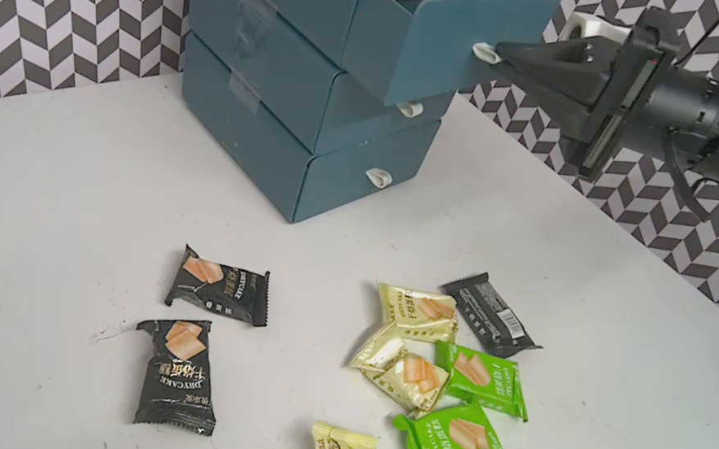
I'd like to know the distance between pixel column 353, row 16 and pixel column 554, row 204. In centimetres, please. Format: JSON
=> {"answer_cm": 42.2}
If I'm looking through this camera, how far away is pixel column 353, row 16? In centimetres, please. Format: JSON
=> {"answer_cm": 40.8}
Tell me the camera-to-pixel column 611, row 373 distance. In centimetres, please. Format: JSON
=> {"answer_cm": 55.0}
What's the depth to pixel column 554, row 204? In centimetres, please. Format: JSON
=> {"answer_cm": 73.4}
